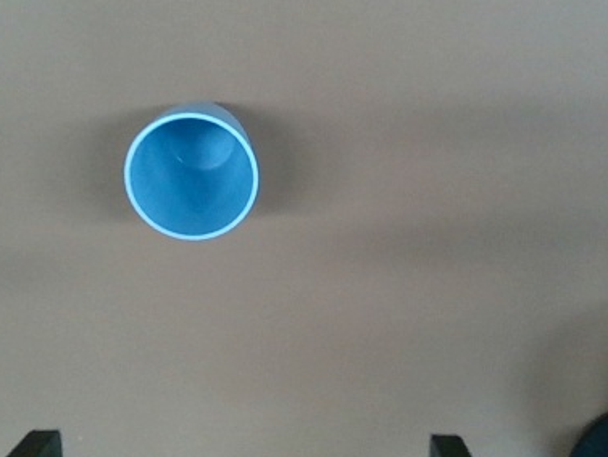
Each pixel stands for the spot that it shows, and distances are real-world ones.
Give an estimate of the distance between the spot at column 255, row 99 and the spot at column 24, row 420. -> 34.5 centimetres
What is the distance between the spot at column 13, row 380 and the spot at column 329, row 259, measured point to point? -> 28.7 centimetres
At what distance from the camera does the spot at column 255, row 99 appear? -> 45.8 centimetres
